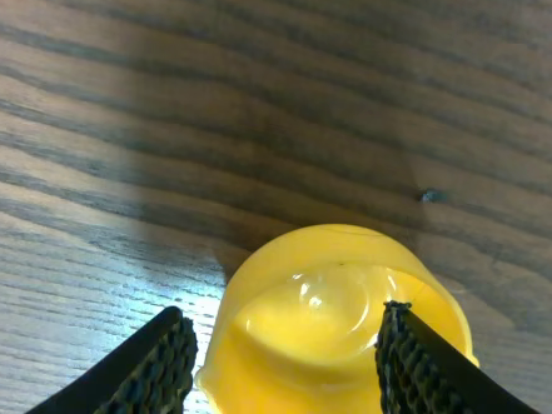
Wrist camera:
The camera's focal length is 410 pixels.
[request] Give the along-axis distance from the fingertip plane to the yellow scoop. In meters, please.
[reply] 0.013 m.
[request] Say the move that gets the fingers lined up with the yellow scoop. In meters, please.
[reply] 0.001 m to the right and 0.024 m down.
